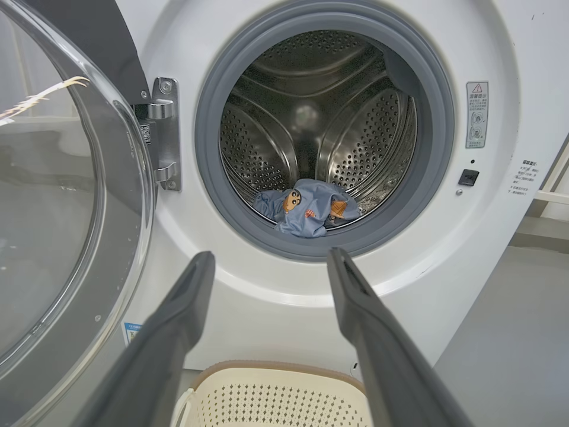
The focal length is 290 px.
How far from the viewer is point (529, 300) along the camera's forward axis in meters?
0.933

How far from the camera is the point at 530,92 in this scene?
1.076 feet

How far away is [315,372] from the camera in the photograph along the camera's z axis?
463 millimetres

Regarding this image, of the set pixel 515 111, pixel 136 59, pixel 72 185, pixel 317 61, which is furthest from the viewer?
pixel 317 61

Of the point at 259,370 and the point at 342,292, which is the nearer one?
the point at 342,292

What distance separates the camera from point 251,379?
46.6 centimetres

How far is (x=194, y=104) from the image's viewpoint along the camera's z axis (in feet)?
1.159

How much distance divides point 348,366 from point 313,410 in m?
0.103

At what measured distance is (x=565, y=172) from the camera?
1284mm

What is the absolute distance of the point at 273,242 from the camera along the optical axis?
1.473 ft

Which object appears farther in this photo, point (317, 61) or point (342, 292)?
point (317, 61)

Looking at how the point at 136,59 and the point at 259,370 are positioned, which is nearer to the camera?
the point at 136,59

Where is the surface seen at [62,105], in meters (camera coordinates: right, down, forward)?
(-0.155, -0.076, 0.191)

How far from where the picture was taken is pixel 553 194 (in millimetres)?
1330

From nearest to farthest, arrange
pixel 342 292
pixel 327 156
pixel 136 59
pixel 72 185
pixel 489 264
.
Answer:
pixel 342 292 < pixel 72 185 < pixel 136 59 < pixel 489 264 < pixel 327 156

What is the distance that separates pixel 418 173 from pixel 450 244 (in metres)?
0.121

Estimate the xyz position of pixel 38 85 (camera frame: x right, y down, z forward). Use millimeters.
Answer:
(-158, -83, 173)

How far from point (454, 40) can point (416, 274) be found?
0.326m

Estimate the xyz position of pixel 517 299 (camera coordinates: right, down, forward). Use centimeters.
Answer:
(76.6, 28.2, 93.5)

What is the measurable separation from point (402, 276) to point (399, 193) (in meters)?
0.132

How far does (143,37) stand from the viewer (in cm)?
29.9

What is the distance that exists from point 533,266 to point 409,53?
1.221 meters

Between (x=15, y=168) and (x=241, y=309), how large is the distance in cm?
37.2
